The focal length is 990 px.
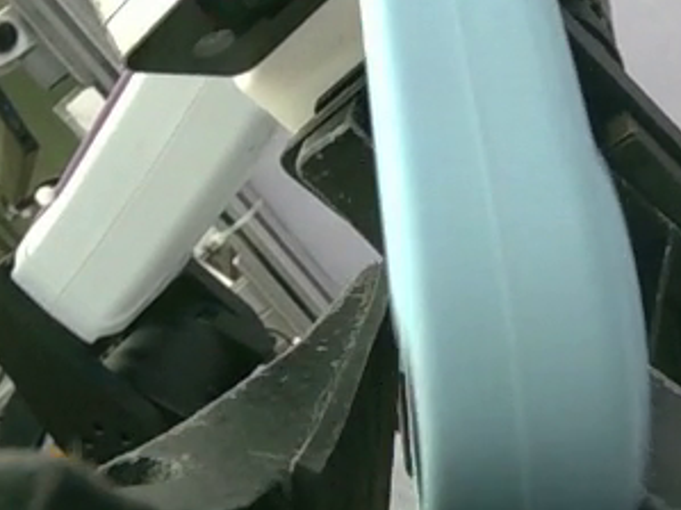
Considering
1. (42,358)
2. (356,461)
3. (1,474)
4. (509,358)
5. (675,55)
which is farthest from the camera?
(675,55)

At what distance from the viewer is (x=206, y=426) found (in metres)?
0.090

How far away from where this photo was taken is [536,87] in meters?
0.072

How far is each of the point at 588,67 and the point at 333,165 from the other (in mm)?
65

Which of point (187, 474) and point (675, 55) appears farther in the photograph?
point (675, 55)

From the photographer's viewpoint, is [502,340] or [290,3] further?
[290,3]

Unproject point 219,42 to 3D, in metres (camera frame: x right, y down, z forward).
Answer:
(-0.027, -0.049, 0.226)

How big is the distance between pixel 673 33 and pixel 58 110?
0.454m

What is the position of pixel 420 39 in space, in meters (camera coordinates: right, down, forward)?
(0.006, -0.017, 0.075)

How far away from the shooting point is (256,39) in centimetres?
23.2

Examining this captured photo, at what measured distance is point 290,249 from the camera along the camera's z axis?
0.794 metres

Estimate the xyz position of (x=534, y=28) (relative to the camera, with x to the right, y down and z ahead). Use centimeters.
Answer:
(1.5, -1.8, 7.4)

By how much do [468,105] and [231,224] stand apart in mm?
703

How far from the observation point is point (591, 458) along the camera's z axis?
0.212 feet

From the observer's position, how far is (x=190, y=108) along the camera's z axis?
354 mm

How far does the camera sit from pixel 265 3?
217mm

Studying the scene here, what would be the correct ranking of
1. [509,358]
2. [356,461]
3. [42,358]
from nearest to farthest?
[509,358]
[356,461]
[42,358]

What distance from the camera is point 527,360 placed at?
0.065 metres

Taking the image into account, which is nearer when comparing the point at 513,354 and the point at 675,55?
the point at 513,354

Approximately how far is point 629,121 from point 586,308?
0.563ft

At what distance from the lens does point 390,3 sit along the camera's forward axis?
7.6 centimetres

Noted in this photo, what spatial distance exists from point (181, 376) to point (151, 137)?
0.130 m

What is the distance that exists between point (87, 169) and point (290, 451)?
33.1 centimetres
